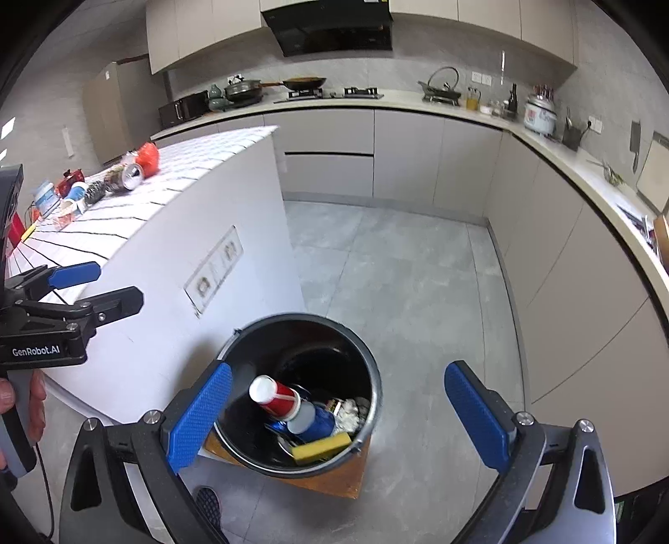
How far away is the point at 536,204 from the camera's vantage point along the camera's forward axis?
2.881 ft

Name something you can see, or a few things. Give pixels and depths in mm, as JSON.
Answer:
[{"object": "black bin", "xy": [300, 334], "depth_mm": 413}]

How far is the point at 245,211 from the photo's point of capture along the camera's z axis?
54.5 centimetres

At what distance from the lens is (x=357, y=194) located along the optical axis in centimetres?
181.1

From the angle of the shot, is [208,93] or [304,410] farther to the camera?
[208,93]

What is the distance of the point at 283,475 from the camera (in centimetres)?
23.4

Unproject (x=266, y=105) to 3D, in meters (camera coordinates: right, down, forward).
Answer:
(-0.493, -1.300, 1.431)

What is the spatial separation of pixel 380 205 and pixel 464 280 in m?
0.861

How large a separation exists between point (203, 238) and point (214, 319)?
0.575ft

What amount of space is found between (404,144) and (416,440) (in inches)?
63.50

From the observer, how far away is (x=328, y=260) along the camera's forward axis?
4.876ft

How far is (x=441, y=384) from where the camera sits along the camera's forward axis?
95.1cm

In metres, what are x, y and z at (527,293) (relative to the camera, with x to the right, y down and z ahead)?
(0.902, 0.023, 0.962)

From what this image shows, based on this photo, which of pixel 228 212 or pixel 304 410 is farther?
pixel 228 212

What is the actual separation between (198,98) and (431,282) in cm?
252.3

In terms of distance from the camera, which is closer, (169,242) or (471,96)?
(169,242)

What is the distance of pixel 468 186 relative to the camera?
1482 millimetres

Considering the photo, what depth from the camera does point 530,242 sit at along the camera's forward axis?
959 millimetres
